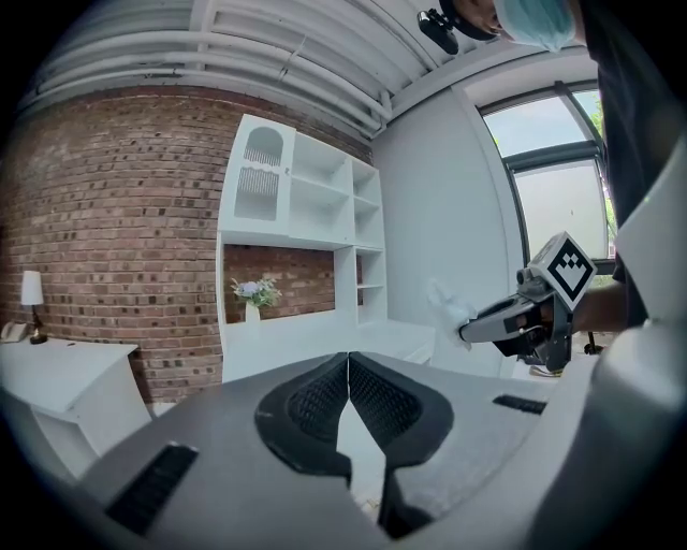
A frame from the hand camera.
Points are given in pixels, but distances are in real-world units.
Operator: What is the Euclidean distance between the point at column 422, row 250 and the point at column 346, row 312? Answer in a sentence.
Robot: From the point at column 422, row 250 to the point at column 346, row 312 it is 78.8 centimeters.
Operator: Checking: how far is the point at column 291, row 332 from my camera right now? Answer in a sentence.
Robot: Along the camera's viewing axis, the point at column 291, row 332 is 89.3 centimeters out.
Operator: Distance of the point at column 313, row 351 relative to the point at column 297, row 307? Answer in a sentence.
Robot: The point at column 297, row 307 and the point at column 313, row 351 are 47.2 centimeters apart.
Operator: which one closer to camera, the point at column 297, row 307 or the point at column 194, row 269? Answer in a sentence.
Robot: Comparing the point at column 297, row 307 and the point at column 194, row 269, the smaller distance from the camera belongs to the point at column 194, row 269.
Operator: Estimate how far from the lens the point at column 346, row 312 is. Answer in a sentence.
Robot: The estimated depth of the point at column 346, row 312 from the camera is 105.8 centimeters.
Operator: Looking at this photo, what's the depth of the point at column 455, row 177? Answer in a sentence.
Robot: The point at column 455, row 177 lies at roughly 100.3 centimeters from the camera.
